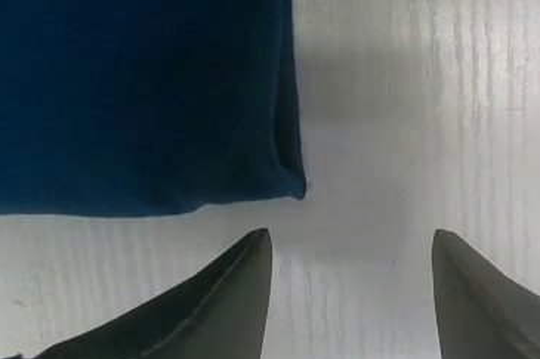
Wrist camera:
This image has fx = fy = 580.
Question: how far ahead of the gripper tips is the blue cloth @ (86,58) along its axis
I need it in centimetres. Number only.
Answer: 3.5

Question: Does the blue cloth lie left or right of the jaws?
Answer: left

